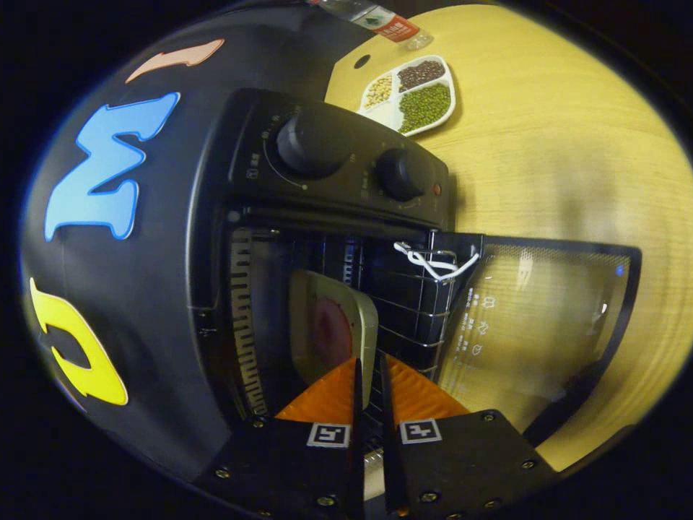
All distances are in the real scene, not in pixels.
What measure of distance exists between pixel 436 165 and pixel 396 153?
2.13 inches

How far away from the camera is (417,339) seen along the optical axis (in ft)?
0.523

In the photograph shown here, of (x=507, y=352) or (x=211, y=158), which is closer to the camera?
(x=211, y=158)

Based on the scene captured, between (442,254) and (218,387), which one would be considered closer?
(218,387)

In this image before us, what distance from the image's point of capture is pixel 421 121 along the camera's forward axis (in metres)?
0.201

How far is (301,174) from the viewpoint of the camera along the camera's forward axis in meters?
0.102

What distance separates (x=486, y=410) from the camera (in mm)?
57

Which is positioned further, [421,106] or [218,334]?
[421,106]

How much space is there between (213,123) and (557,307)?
0.796 feet

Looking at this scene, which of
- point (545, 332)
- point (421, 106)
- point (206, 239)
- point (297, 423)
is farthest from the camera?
point (421, 106)

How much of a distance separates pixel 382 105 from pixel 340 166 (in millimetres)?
229

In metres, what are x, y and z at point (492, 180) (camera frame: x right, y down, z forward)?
(0.124, -0.079, 0.157)

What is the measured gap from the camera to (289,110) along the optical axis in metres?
0.091

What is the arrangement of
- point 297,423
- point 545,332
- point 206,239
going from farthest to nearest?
point 545,332 → point 206,239 → point 297,423

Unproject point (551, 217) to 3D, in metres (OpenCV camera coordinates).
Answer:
(0.151, -0.038, 0.118)

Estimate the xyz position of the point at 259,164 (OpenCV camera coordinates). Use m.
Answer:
(-0.039, -0.048, 0.090)

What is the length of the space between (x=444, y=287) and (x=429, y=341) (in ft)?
0.161

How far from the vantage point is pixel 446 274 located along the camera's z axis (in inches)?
5.42

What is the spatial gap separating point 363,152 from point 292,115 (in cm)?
4.8

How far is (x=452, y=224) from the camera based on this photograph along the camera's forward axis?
19.5cm

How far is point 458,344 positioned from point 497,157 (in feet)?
0.647

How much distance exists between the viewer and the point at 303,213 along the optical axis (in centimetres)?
11.2

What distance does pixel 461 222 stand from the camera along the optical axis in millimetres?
188
